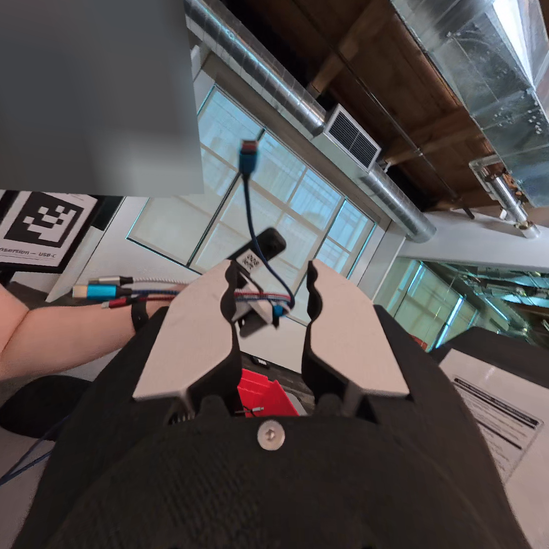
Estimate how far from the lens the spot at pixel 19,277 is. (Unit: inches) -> approximately 80.8 in
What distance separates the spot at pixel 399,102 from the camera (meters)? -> approximately 2.483 m
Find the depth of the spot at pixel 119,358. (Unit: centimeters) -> approximately 7.2 cm
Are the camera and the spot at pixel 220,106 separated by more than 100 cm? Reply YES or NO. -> YES
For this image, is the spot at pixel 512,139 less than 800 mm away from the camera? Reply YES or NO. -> NO
